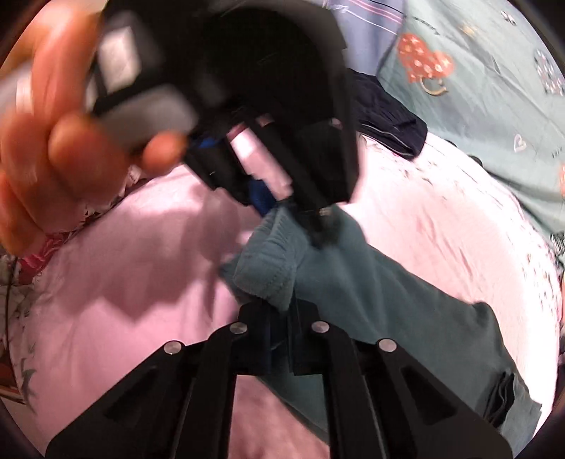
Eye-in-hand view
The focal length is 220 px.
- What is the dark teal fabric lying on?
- The dark teal fabric is lying on a pink patterned cloth.
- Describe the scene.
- A black gripper reaches down over a pink patterned cloth and pinches a piece of dark grey-teal fabric. A person's hand is visible at the upper left, and more fabric lies in the background, including a pale blue-green piece with heart designs and a dark navy piece.
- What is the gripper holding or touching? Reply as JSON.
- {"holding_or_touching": "dark grey-teal fabric"}
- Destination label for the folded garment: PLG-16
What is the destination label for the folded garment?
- PLG-16
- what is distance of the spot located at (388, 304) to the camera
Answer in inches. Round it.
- The spot located at (388, 304) sits about 6 inches away.
